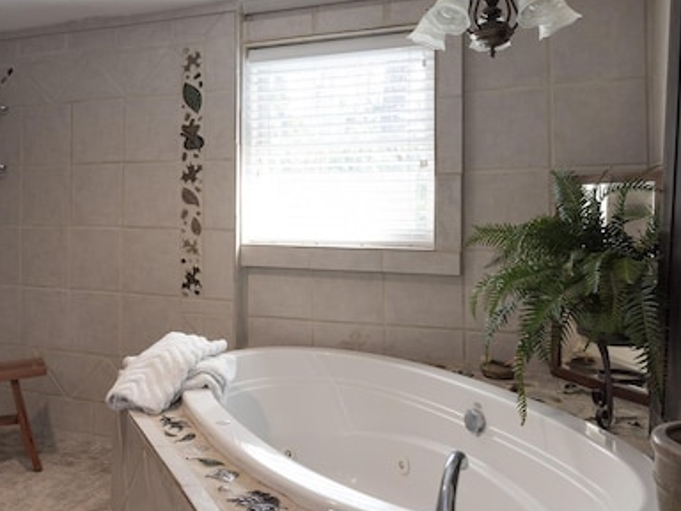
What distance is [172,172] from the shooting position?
2.77 m

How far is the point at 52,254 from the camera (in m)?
2.94

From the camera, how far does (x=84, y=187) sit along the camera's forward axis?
2883 mm

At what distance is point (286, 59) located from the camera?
8.91ft

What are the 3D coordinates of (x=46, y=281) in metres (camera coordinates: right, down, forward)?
(-1.55, 0.14, 2.95)

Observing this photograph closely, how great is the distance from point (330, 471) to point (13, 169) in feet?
7.33

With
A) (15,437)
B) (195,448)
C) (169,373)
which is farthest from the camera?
(15,437)

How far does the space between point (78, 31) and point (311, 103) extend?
4.21ft

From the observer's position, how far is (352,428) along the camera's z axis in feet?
7.93

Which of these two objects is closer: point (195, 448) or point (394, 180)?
point (195, 448)

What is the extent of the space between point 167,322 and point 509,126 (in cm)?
176

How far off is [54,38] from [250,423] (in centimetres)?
219

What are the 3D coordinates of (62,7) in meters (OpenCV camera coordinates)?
(-1.31, -1.17, 2.64)

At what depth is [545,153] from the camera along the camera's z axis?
98.1 inches

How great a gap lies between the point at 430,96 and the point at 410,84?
0.10 meters

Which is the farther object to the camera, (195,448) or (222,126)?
(222,126)

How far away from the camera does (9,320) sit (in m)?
3.01

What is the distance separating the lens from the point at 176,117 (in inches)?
108

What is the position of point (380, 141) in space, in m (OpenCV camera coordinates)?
(0.16, -0.50, 2.64)

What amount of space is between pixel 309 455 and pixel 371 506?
1.22m

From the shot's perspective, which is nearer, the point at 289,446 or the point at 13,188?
the point at 289,446

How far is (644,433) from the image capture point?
1.78 meters

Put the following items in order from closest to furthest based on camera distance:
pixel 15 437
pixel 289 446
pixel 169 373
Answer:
pixel 169 373
pixel 289 446
pixel 15 437
